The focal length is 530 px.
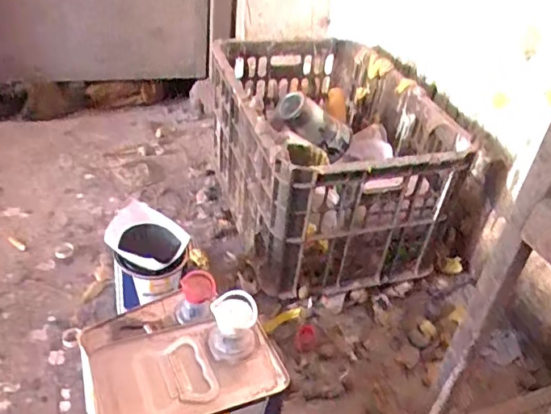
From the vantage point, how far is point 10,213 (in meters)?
1.04

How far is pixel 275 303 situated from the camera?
0.92 metres

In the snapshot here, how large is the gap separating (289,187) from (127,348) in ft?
1.16

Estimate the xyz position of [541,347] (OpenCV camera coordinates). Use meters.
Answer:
(0.434, 0.228, 0.863)

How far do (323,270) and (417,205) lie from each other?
18.9 cm

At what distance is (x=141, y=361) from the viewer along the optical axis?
50.4 cm

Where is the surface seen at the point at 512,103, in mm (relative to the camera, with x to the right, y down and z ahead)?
(387, -168, 865)

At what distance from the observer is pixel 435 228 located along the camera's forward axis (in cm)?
92.4

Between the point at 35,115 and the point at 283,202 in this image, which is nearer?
the point at 283,202

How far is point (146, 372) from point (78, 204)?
0.65 meters

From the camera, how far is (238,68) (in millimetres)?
1118

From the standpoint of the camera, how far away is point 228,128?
42.15 inches

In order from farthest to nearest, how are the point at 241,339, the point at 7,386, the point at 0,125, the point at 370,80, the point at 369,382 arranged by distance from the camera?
the point at 0,125, the point at 370,80, the point at 369,382, the point at 7,386, the point at 241,339

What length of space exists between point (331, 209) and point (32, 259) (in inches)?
21.03

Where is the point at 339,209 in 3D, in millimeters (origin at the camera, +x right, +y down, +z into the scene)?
(99, 4, 813)

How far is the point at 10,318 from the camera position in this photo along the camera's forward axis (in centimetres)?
82.9

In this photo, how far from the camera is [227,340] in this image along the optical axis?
0.52m

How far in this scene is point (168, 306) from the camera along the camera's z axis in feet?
2.24

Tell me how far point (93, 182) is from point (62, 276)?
25.8 centimetres

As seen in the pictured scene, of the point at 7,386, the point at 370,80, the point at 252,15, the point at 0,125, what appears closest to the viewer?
the point at 7,386

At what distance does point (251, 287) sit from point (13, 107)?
2.440 feet

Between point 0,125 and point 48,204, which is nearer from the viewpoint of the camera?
point 48,204

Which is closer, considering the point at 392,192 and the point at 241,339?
the point at 241,339
